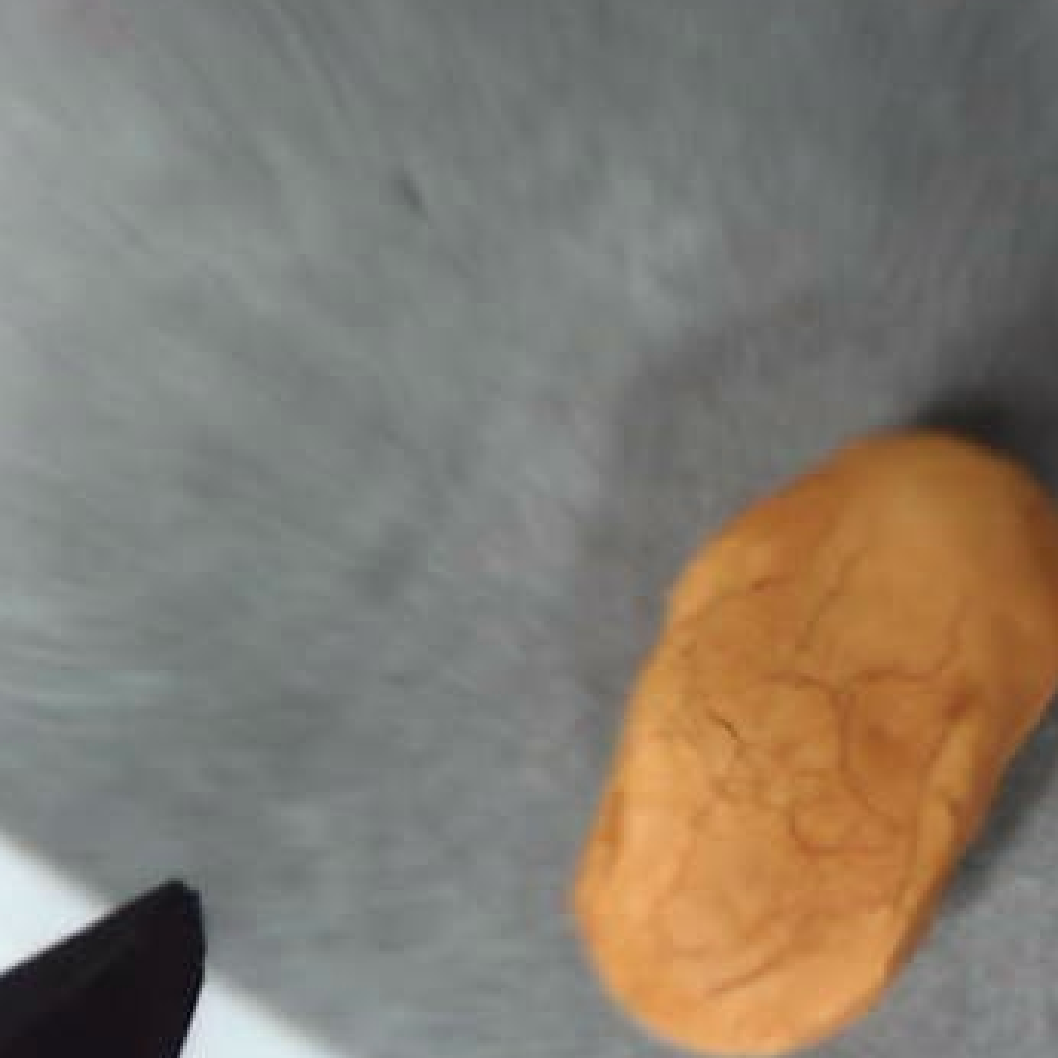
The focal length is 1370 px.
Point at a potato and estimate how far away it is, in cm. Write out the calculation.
Pixel: (860, 658)
Opposite edges: (651, 1027), (972, 444)
Size in pixels = sqrt((972 - 651)^2 + (1027 - 444)^2) = 666 px
Actual size: about 8.7 cm
Distance = focal length * actual size / size in pixels = 1370 * 8.7 / 666 = 17.9 cm
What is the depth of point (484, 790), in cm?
23.5
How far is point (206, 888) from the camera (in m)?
0.25
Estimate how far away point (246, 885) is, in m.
0.25
